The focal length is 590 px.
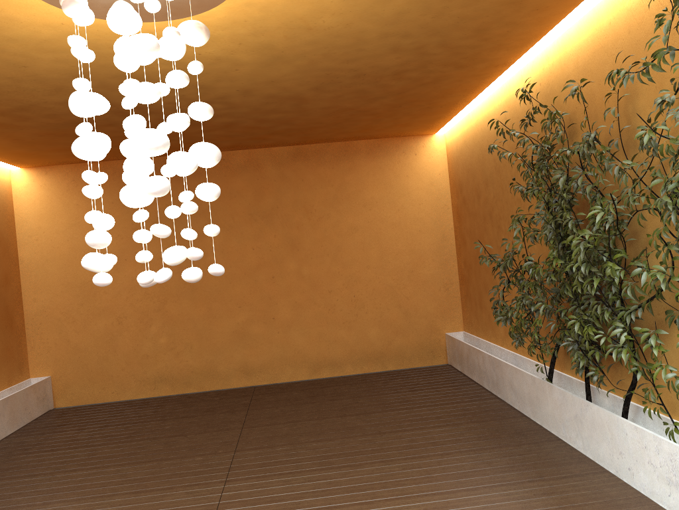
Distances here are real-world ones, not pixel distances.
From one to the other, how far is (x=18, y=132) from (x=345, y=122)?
10.7ft

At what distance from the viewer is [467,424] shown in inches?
197

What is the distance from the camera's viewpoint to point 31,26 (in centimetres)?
334

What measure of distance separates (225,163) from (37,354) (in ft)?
10.9

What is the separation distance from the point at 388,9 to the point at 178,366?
5.34m

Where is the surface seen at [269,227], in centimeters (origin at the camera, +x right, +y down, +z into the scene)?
(-89, -35, 752)

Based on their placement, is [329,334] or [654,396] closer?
[654,396]

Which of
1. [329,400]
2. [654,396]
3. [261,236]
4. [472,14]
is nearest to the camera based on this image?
[654,396]

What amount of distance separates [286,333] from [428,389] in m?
2.07

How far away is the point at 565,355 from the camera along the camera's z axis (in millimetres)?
4766

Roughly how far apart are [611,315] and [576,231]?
0.64m

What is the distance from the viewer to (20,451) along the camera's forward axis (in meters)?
5.47

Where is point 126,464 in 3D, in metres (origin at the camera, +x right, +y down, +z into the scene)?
(-1.74, 1.71, 4.80)

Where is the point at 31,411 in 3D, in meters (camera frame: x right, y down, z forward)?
(-3.51, 1.78, 6.70)

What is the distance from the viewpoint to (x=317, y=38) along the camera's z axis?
12.9 ft

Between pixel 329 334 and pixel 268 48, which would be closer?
pixel 268 48

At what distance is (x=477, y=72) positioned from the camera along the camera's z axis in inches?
201

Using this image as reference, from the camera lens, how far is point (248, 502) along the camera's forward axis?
150 inches

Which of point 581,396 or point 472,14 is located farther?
point 581,396

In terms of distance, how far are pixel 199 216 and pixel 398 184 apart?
2.57m

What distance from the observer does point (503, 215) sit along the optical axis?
5.86 metres

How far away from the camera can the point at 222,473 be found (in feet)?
14.3

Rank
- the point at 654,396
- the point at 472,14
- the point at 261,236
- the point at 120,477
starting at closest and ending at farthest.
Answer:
the point at 654,396 < the point at 472,14 < the point at 120,477 < the point at 261,236
